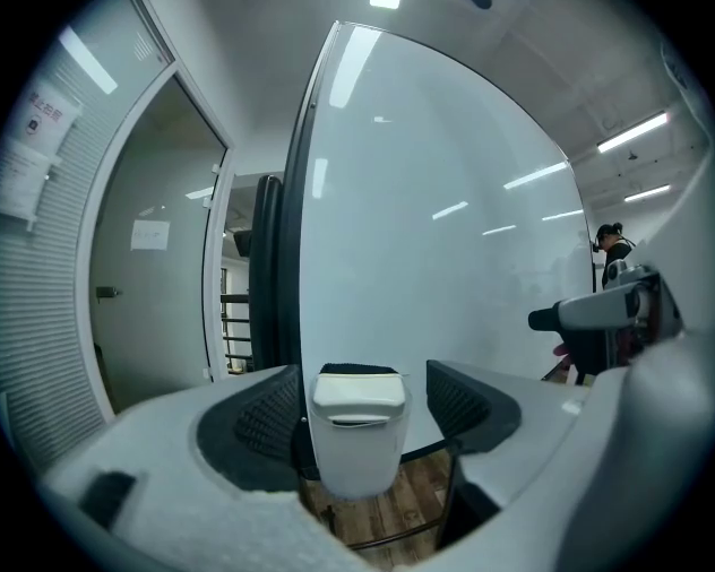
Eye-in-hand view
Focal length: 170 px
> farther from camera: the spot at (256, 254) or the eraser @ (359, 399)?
the spot at (256, 254)
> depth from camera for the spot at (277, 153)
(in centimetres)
131 cm
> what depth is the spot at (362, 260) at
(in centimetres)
15 cm
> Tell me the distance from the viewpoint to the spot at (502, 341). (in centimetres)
19 cm
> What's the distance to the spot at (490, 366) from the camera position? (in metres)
0.18 m
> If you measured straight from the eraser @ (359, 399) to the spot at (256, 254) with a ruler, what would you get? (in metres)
0.12 m
